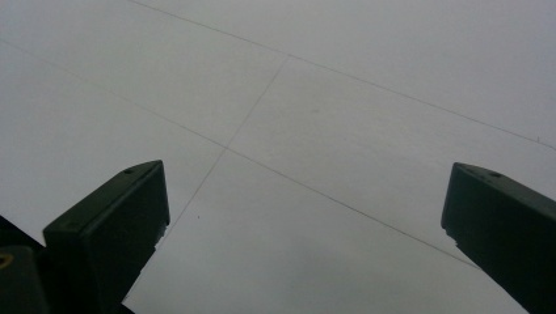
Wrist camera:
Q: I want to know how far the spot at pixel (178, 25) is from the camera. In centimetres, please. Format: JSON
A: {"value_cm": 25.3}
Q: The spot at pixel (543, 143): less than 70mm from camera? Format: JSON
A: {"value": false}
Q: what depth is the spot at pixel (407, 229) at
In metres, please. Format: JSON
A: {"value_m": 0.166}
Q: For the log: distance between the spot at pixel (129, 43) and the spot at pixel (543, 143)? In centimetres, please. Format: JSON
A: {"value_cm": 32.1}
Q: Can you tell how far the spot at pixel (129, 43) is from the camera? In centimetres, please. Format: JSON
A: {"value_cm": 24.8}
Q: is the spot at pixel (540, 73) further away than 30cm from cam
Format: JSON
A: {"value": false}
